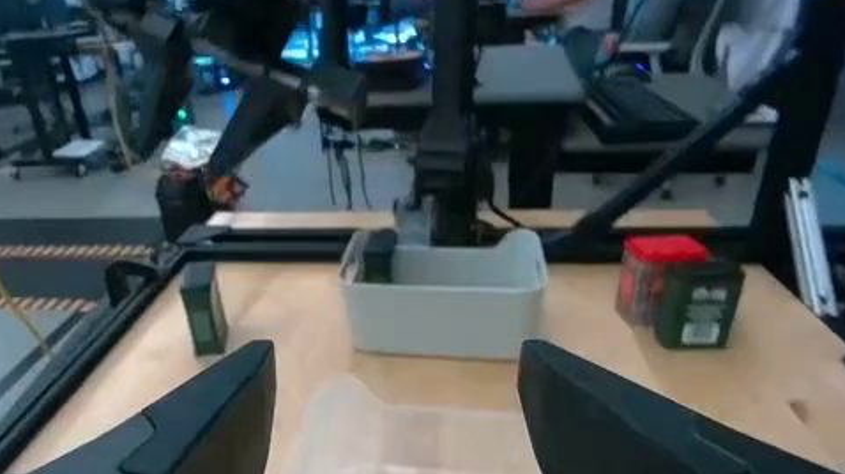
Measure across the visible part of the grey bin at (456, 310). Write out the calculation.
Actual size ≈ 17.6 cm
Opposite edges: (345, 297), (542, 295)
Size in pixels = sqrt((542 - 345)^2 + (297 - 295)^2) = 197 px
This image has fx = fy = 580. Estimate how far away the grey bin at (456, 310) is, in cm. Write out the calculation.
Distance from the camera = focal length * actual size / size in pixels = 580 * 17.6 / 197 = 51.8 cm
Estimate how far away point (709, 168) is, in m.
0.895
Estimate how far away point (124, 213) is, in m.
3.440
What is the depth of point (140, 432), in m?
0.070
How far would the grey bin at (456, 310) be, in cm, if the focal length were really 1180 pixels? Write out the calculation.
Distance from the camera = focal length * actual size / size in pixels = 1180 * 17.6 / 197 = 105.4 cm
